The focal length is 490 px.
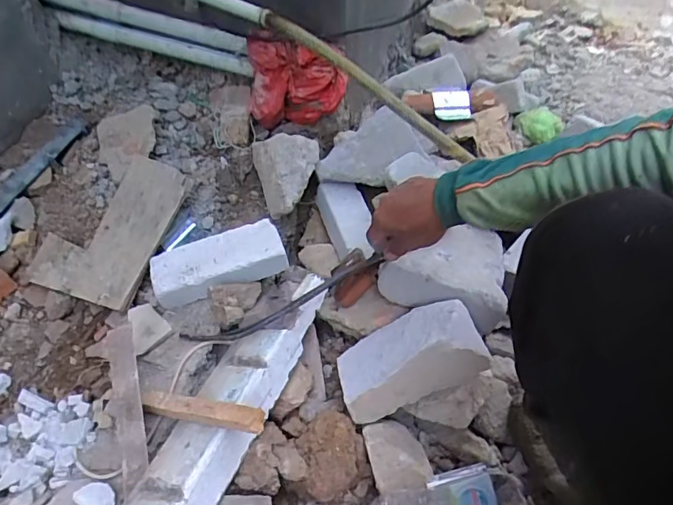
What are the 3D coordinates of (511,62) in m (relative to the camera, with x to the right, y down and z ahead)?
(0.479, -0.522, 1.373)

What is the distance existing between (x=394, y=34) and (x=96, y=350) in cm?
106.9

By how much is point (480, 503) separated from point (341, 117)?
0.727 m

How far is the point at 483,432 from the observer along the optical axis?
71.5cm

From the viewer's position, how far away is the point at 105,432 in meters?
0.616

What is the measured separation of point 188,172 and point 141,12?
26.4cm

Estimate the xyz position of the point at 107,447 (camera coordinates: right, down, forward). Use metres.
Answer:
(-0.296, 0.253, 0.608)

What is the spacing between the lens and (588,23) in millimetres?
1748

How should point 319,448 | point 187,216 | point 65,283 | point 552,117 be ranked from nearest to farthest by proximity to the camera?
point 319,448 → point 65,283 → point 187,216 → point 552,117

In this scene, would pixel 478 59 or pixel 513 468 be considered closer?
pixel 513 468

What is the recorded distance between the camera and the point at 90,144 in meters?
0.889

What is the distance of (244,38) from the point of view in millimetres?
785

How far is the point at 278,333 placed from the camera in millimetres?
657

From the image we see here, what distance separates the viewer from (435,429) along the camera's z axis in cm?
69.8

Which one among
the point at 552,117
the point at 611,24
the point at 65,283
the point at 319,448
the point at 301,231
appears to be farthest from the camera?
the point at 611,24

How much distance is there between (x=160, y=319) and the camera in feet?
2.295

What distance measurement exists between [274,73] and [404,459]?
666 mm

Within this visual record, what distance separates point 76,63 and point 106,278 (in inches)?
18.65

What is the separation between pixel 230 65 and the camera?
0.889 metres

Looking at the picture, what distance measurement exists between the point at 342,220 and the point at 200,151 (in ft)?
1.000

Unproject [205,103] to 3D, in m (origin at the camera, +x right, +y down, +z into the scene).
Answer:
(-0.266, -0.301, 0.965)

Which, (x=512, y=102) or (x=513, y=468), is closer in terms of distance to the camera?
(x=513, y=468)

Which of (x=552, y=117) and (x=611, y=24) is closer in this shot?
(x=552, y=117)
